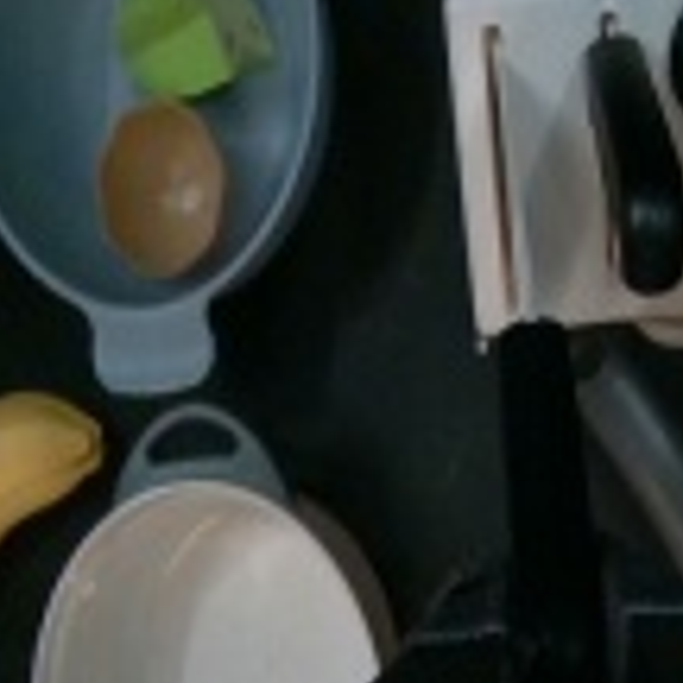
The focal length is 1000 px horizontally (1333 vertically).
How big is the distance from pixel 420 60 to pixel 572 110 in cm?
15.4

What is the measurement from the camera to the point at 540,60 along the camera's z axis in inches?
8.65

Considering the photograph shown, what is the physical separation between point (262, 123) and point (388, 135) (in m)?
0.045

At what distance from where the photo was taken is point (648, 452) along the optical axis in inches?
12.79

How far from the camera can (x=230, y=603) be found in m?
0.382

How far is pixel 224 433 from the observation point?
1.109 ft

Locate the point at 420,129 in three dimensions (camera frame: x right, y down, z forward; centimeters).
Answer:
(3.0, -5.7, 36.9)

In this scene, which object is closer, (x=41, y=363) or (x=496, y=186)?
(x=496, y=186)

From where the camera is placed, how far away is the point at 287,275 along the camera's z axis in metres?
0.382

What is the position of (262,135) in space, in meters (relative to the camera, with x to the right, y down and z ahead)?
(-0.027, -0.054, 0.371)

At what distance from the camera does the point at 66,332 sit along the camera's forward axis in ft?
1.325

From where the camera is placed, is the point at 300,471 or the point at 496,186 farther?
the point at 300,471

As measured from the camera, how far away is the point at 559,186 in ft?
0.743

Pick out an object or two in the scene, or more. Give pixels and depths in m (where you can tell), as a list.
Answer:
- blue bowl [41, 53]: 0.372 m
- dark handle [547, 433]

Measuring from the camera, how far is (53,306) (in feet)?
1.329

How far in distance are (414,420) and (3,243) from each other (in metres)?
0.168

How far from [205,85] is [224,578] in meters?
0.134
